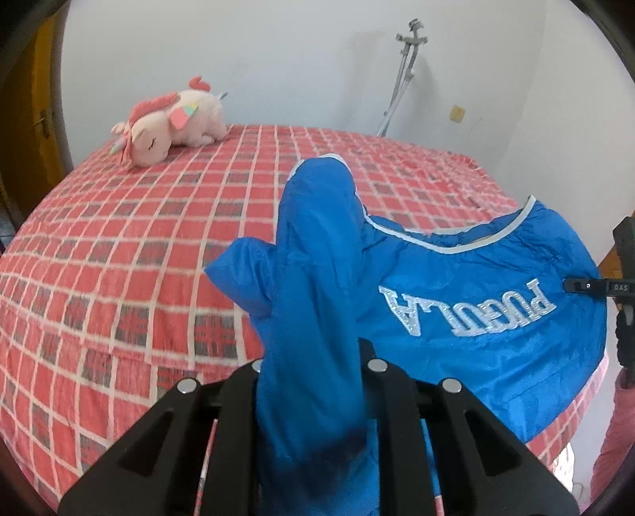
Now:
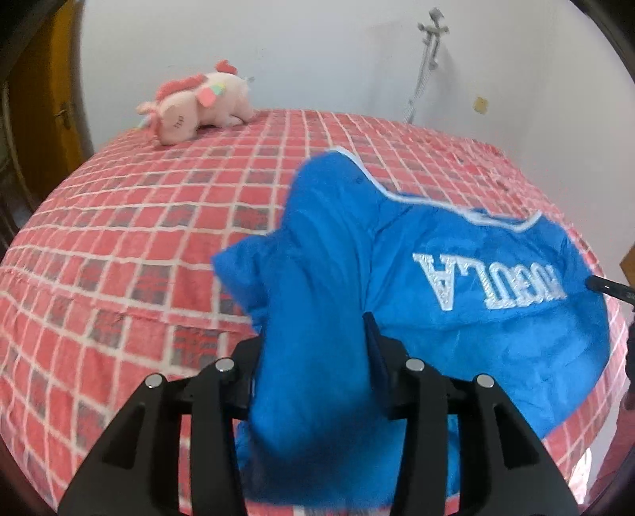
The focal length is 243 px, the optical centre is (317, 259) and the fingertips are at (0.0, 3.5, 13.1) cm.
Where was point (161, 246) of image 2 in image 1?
[138, 286]
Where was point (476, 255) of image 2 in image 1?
[439, 295]
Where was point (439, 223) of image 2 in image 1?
[404, 259]
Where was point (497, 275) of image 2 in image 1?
[462, 312]
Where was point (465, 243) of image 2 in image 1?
[428, 282]
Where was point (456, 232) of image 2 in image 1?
[420, 269]
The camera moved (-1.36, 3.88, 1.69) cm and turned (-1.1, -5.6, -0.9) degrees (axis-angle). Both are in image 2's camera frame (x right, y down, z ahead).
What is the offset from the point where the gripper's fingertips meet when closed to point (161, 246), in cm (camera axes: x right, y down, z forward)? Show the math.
Match in image 1: (138, 286)
Lens distortion: too large to triangulate
Estimated depth ≈ 23.3 cm
Right of the camera ≈ -17.5 cm
Down from the camera ≈ -1.5 cm
Offset = (right, down, depth) − fingertips = (-17.5, -1.5, 23.3) − (0.0, 3.5, 13.1) = (-17.5, -5.0, 10.2) cm
Is that point where the fingertips would close? no
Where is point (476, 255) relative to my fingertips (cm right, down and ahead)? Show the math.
Match in image 1: (439, 295)
Lens distortion: too large to triangulate
Estimated depth ≈ 19.6 cm
Right of the camera ≈ 15.2 cm
Down from the camera ≈ -0.4 cm
Offset = (right, down, depth) − fingertips = (15.2, -0.4, 19.6) − (0.0, 3.5, 13.1) = (15.2, -3.9, 6.5) cm
Is that point where the fingertips would close? no
